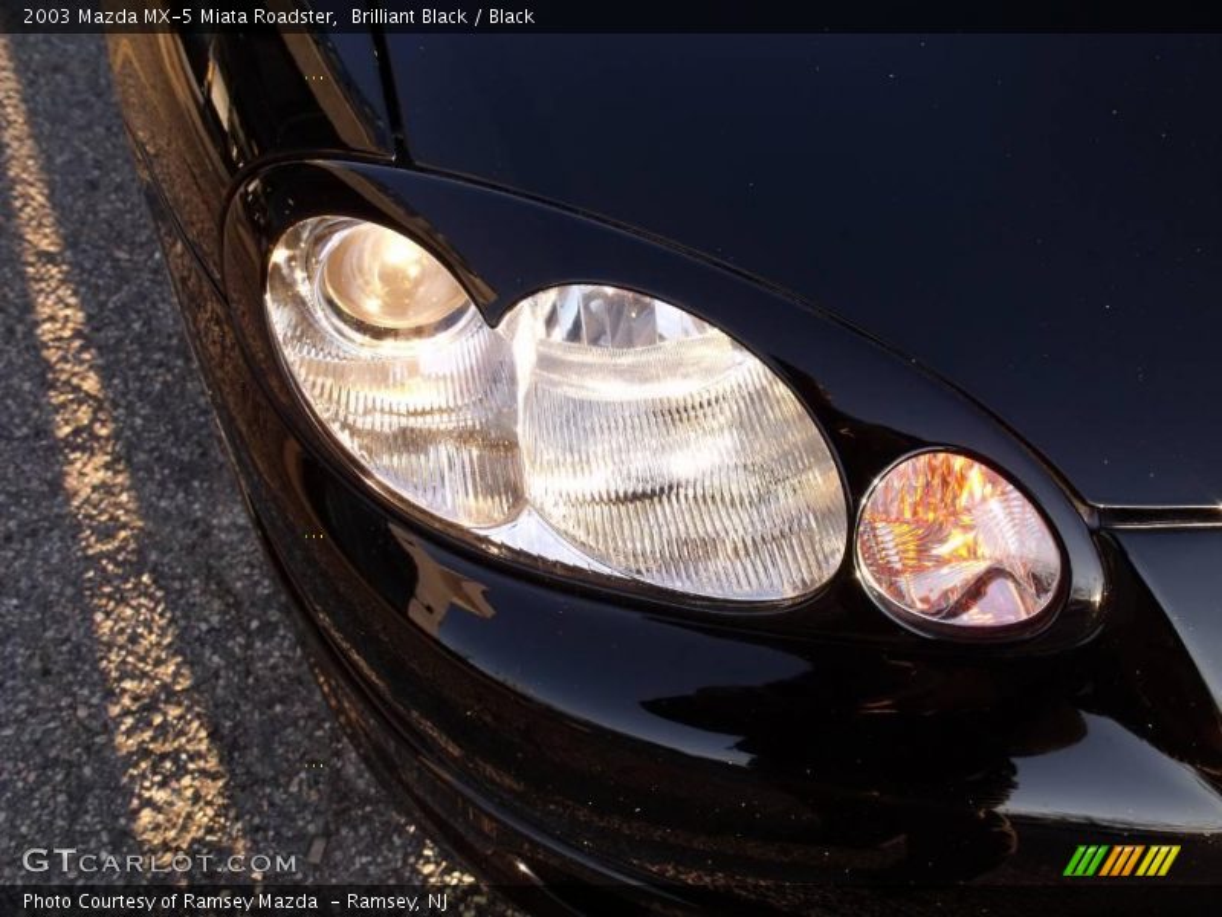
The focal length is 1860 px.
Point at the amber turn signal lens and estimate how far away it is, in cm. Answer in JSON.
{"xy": [955, 544], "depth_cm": 85.9}
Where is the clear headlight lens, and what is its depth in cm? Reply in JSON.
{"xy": [559, 419], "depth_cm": 89.6}
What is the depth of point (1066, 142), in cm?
91.2
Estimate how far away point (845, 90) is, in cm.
91.2
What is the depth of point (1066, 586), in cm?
85.2
